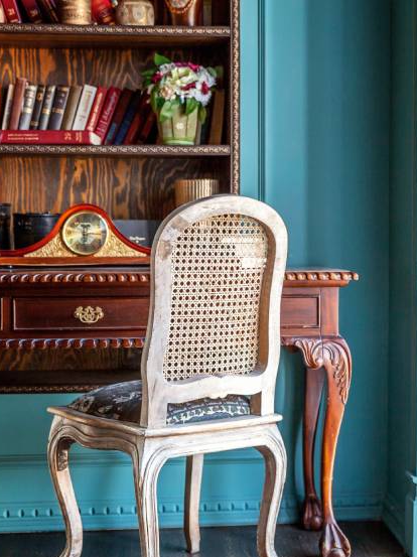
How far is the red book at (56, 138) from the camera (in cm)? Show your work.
Opposite edges: (0, 137), (100, 137)
Actual size ≈ 31.6 cm
Apparent size = 100 − 0 = 100 px
Focal length ≈ 940 px
Distance = focal length × actual size / apparent size = 940 × 31.6 / 100 = 297.0 cm
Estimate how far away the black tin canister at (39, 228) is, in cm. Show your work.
Opposite edges: (12, 216), (59, 216)
Actual size ≈ 14.6 cm
Apparent size = 59 − 12 = 47 px
Distance = focal length × actual size / apparent size = 940 × 14.6 / 47 = 292.0 cm
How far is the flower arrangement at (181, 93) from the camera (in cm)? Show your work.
Opposite edges: (164, 56), (165, 145)
Actual size ≈ 28.3 cm
Apparent size = √((165 − 164)² + (145 − 56)²) = 89 px
Distance = focal length × actual size / apparent size = 940 × 28.3 / 89 = 298.9 cm
